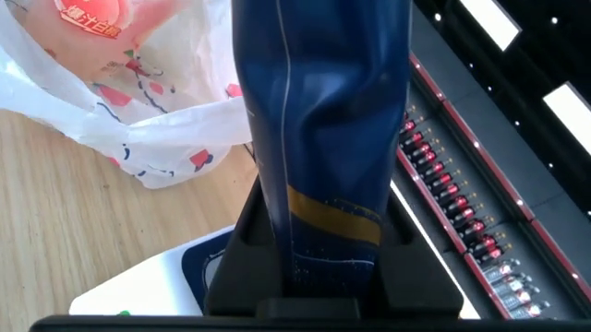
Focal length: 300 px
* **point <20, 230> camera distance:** 15.6cm
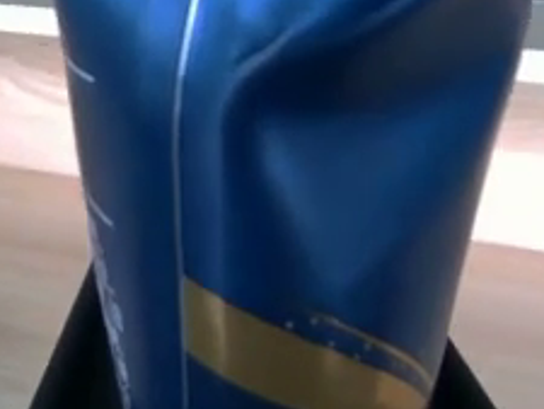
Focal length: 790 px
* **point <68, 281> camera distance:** 54.3cm
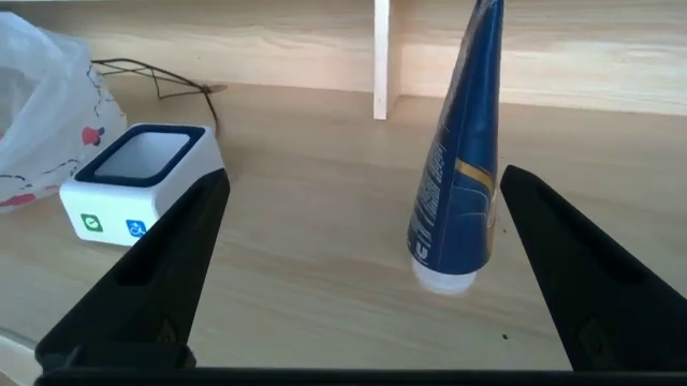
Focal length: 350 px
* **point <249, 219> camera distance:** 33.6cm
